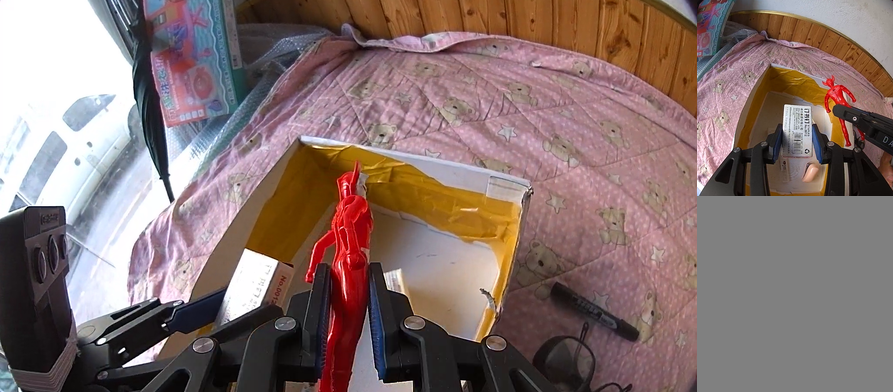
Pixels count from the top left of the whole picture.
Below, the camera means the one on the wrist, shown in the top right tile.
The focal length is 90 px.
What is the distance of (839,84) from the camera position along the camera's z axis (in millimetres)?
463

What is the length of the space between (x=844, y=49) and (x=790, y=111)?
0.59 meters

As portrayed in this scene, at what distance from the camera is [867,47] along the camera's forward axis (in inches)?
15.67

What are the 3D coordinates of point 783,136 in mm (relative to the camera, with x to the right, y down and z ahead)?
(-14, 45, 102)

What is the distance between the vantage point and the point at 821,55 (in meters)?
0.54

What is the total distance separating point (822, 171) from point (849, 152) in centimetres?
21.6

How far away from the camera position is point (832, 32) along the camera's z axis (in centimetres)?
41.7

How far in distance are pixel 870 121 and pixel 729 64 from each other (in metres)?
0.50

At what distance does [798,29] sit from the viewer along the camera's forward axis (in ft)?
1.51

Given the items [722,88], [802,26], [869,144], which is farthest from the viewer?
[802,26]

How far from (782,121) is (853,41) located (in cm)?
60.4

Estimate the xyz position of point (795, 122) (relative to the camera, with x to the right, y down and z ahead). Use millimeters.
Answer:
(1, 30, 111)

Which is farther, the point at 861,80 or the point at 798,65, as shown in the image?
the point at 861,80

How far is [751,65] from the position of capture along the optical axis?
1.109 feet

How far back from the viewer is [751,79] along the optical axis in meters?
0.32

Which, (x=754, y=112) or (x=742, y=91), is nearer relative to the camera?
(x=754, y=112)

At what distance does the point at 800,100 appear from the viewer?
31.9cm
